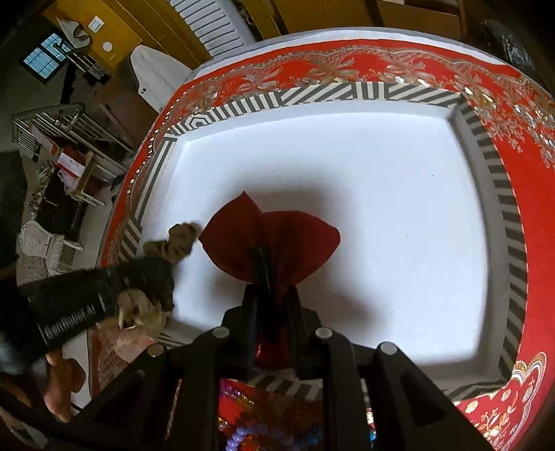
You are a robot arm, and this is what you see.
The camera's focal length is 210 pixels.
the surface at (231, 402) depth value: 129 mm
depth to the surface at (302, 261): 124 mm
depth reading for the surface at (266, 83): 240 mm
